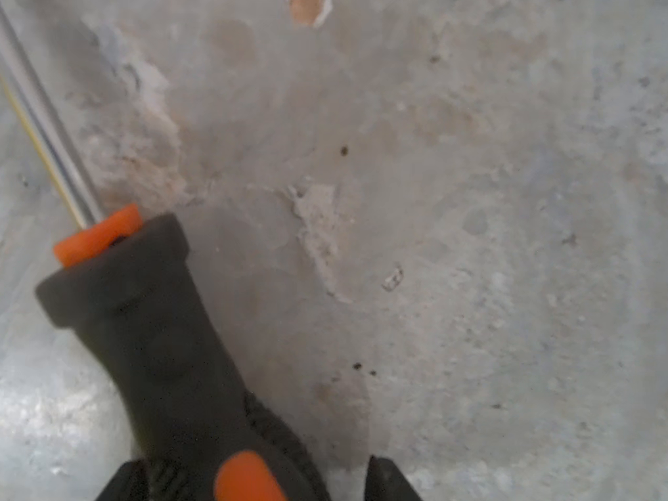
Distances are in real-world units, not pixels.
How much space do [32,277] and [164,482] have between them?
4.3cm

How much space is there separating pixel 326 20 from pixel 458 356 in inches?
2.80

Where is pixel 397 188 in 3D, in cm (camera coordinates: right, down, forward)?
(1.2, -1.2, 9.1)

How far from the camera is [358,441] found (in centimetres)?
10.5

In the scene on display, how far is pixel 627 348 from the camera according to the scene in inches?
4.46

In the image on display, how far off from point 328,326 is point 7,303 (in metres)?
0.065

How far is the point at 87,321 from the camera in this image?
6.4 cm

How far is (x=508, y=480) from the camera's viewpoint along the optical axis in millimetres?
117

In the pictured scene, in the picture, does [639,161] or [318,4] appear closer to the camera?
[318,4]

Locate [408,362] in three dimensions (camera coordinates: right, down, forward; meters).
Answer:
(0.015, 0.022, 0.102)

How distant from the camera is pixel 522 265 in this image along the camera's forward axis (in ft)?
0.333

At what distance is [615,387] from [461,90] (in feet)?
0.245

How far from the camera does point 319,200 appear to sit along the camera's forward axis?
88 millimetres

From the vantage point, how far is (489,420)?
0.111m

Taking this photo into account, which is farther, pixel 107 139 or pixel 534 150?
pixel 534 150

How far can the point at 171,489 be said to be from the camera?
0.074 m

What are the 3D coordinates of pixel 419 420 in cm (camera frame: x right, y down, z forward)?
(1.8, 3.5, 10.7)

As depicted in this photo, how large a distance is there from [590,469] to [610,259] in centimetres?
4.9

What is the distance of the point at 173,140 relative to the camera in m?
0.078

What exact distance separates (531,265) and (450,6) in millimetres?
52
